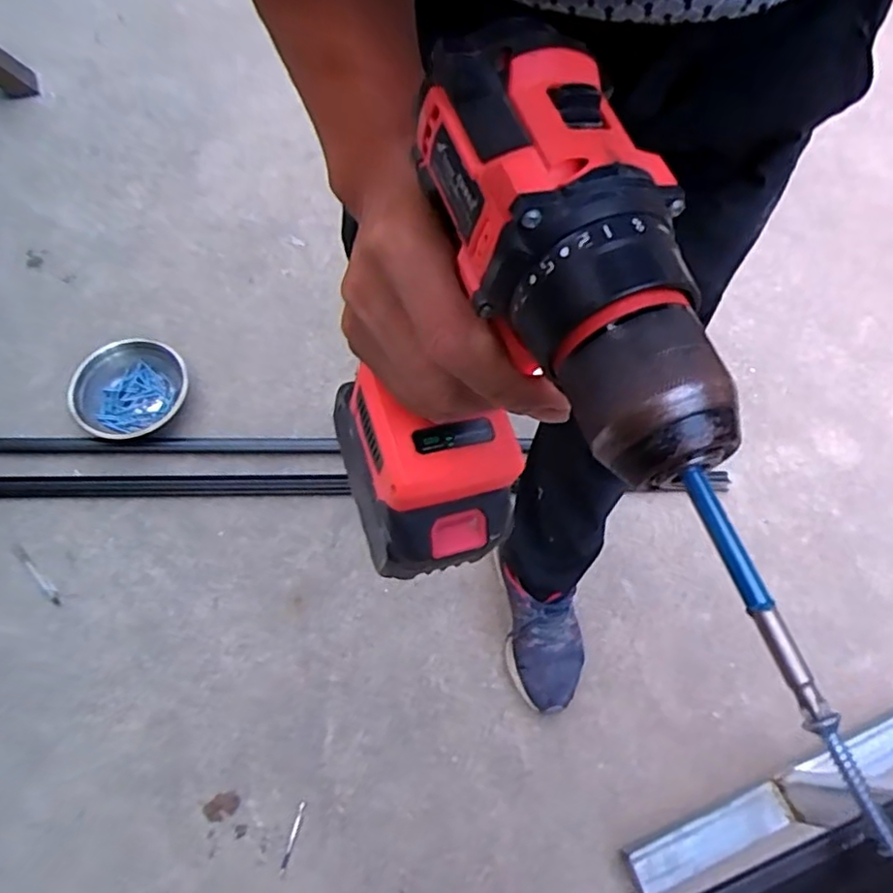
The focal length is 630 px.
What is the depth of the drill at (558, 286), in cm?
25.5
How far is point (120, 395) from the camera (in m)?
1.085
